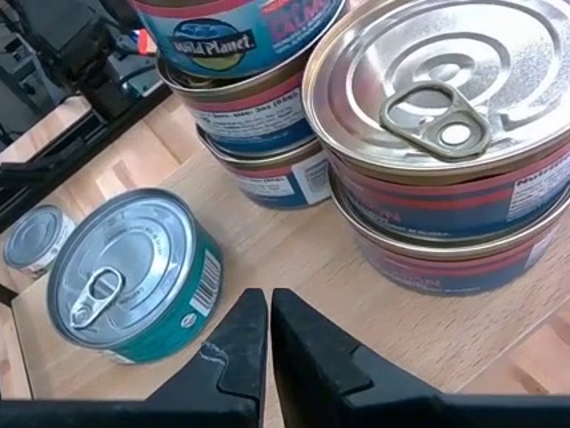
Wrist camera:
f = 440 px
object width the teal tin @ [133, 291] (centimetres) ... 7.9
